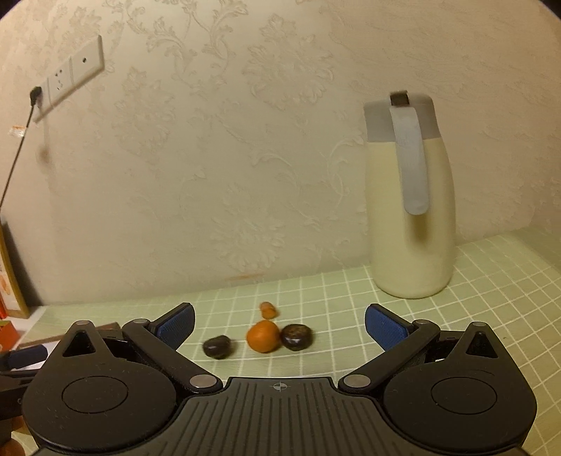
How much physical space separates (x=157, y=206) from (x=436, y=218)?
0.439m

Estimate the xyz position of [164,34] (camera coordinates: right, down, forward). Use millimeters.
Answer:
(-196, -352, 314)

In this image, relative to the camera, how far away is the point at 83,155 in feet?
1.323

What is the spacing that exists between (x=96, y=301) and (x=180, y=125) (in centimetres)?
49.1

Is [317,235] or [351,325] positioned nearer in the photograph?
[351,325]

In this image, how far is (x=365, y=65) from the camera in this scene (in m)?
0.324

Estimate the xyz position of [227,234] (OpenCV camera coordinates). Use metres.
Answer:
(-0.089, -0.010, 0.451)

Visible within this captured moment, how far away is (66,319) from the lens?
1.505ft

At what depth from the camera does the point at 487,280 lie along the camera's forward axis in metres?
0.300

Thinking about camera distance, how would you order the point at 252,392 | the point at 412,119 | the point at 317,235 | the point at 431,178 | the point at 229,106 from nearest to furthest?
the point at 252,392
the point at 412,119
the point at 431,178
the point at 229,106
the point at 317,235

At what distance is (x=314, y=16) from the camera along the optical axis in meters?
0.297

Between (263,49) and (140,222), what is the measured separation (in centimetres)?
37.7

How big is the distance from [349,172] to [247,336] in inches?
11.15

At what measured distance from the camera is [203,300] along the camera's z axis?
17.47 inches

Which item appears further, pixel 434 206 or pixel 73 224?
pixel 73 224

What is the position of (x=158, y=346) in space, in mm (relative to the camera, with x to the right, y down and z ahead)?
(-38, 33, 72)

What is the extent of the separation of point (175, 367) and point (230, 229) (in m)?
0.392

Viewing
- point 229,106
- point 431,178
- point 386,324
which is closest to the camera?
point 386,324

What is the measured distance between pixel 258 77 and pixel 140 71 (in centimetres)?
21.7

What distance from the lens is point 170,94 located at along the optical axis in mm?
360

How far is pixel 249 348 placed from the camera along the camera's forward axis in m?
0.320

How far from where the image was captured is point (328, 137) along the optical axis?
37.6cm

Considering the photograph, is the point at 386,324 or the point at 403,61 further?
the point at 403,61
